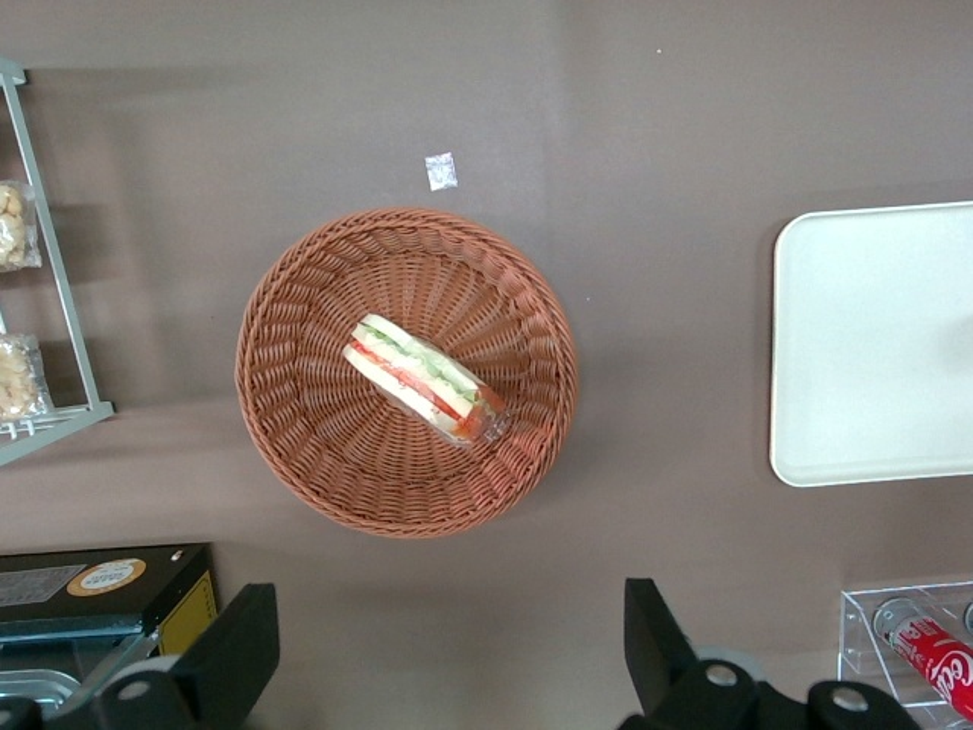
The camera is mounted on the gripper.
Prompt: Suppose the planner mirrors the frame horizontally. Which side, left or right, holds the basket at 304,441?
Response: right

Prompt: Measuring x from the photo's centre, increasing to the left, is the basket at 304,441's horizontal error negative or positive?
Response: positive

